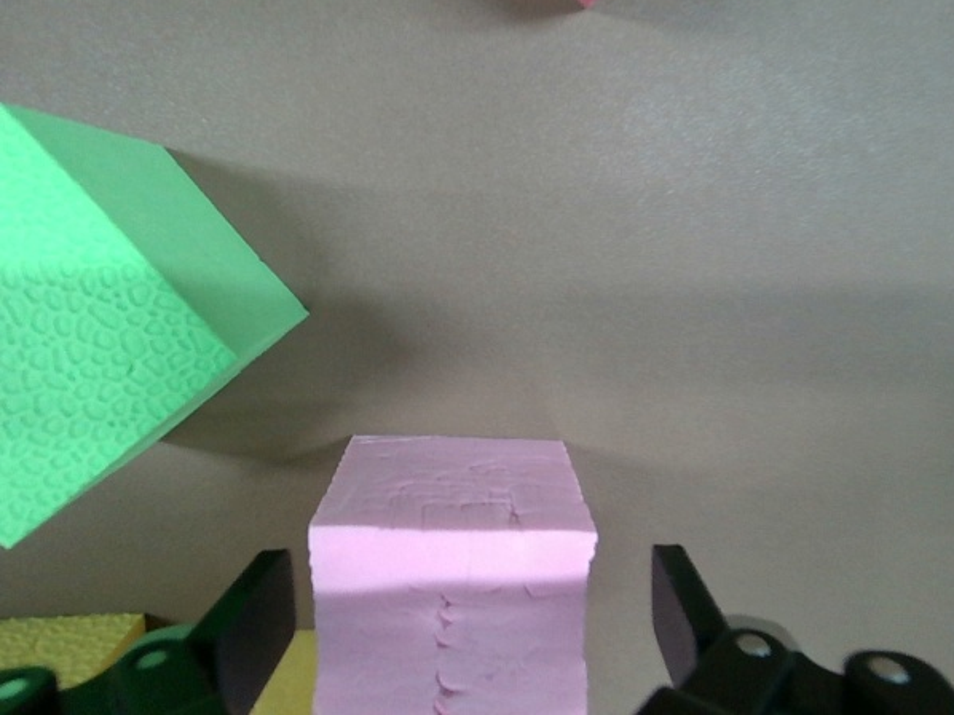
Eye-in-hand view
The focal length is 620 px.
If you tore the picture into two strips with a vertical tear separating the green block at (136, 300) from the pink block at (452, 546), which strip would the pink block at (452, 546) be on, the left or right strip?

Right

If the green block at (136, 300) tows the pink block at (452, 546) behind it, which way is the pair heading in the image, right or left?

Left

